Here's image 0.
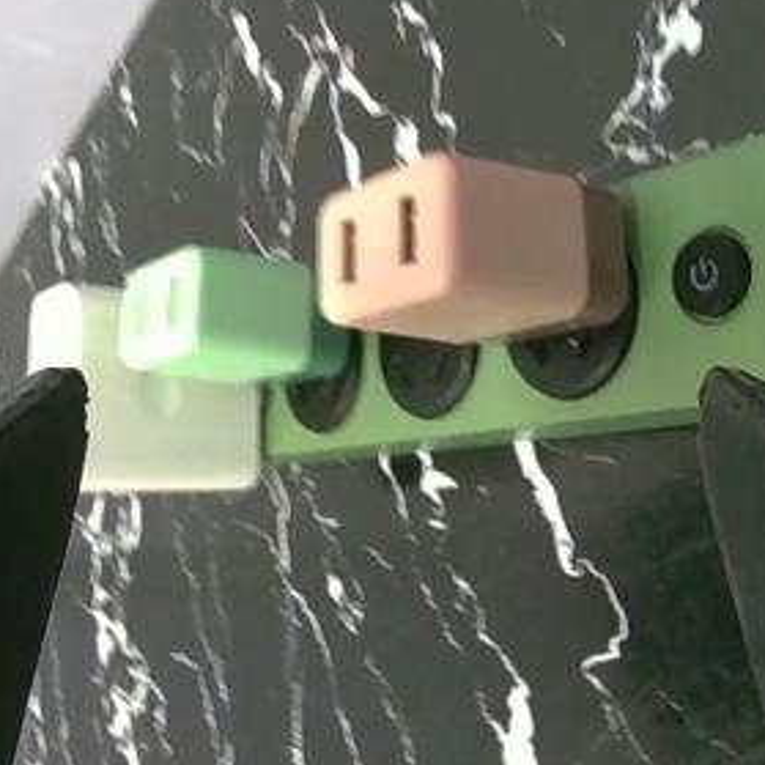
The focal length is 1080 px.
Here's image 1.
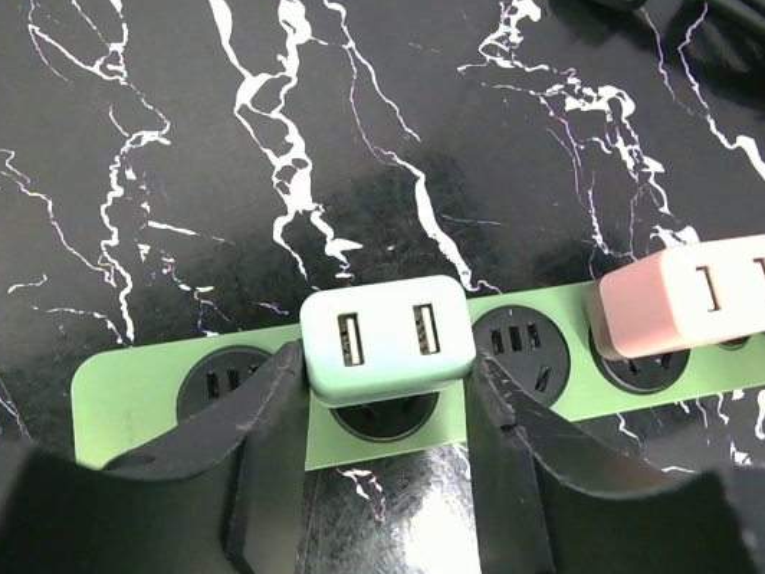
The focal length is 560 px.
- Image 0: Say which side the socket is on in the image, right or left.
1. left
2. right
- 2
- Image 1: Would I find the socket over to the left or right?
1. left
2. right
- 1
